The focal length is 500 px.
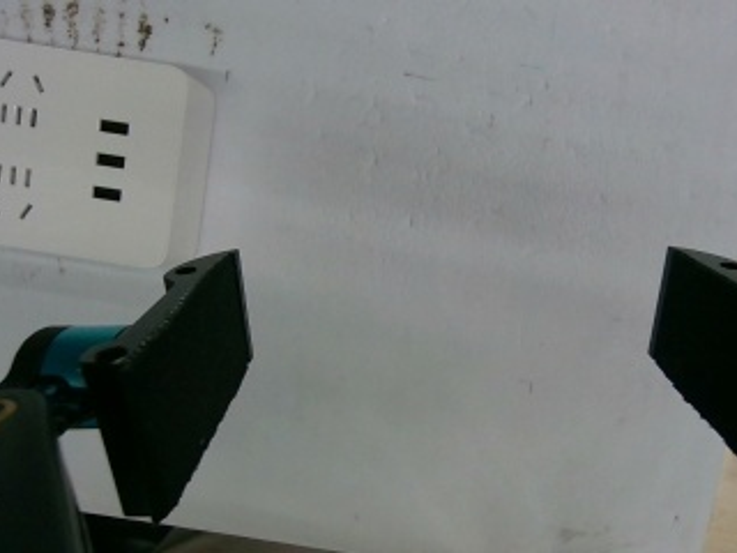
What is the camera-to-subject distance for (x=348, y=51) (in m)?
0.23

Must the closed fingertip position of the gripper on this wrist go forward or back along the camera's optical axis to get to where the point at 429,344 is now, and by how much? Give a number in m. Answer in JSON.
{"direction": "forward", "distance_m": 0.130}

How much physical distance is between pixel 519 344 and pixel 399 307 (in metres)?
0.06

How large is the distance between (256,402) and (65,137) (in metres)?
0.14

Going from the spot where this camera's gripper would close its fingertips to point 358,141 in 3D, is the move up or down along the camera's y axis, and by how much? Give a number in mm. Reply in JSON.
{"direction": "up", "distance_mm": 70}

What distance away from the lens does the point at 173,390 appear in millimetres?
74

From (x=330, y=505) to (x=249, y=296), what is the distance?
0.367 ft

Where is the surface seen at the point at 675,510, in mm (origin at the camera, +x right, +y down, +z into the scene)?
(154, 117, 239)

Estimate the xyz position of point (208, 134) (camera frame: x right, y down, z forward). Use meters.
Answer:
(-0.074, -0.066, 0.236)

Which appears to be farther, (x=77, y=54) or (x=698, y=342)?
(x=77, y=54)

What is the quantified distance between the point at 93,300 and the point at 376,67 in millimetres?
177

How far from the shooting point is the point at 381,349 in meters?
0.24

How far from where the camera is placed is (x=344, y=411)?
0.25 m

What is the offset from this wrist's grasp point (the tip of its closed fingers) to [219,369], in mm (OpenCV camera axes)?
(-42, 10, -21)

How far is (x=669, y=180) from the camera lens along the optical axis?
0.750ft

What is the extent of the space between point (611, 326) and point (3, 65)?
29.1 cm

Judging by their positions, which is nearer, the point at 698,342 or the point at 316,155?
the point at 698,342

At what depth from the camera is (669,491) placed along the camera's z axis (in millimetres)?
239

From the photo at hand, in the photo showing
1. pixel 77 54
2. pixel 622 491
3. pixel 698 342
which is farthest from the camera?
pixel 622 491

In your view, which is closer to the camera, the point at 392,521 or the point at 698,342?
the point at 698,342

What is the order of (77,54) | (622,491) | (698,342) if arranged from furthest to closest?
1. (622,491)
2. (77,54)
3. (698,342)

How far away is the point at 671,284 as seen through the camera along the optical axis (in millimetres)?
100

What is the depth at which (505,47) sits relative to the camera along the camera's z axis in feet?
0.75

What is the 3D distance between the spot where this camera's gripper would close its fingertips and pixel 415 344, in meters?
0.13

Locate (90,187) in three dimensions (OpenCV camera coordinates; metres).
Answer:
(-0.116, -0.037, 0.217)

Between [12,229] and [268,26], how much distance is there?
0.469 ft

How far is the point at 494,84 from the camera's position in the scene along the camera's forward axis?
231 millimetres
